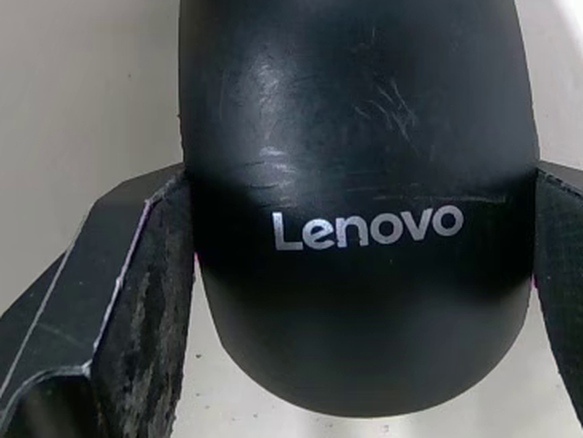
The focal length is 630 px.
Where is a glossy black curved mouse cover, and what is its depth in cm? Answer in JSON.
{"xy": [357, 113], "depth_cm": 8.5}
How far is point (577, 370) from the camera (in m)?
0.077
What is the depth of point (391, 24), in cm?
8.9
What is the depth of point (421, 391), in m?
0.086
